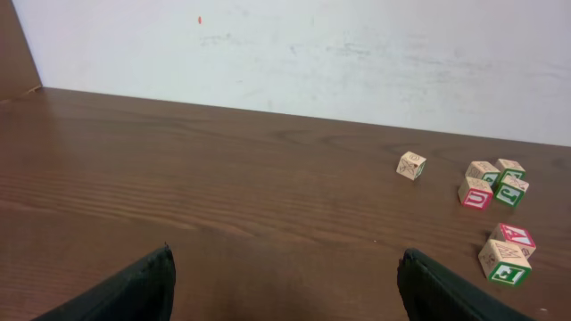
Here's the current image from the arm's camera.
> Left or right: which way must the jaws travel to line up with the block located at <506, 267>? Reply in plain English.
In the photo, the block located at <506, 267> is found to the right of the gripper.
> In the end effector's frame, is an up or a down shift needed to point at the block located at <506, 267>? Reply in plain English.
In the gripper frame, pointing straight at the block located at <506, 267> requires the gripper to move down.
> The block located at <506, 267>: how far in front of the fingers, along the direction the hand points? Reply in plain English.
Moving straight along its axis, the tool tip reaches the level of the block located at <506, 267> after 0.140 m.
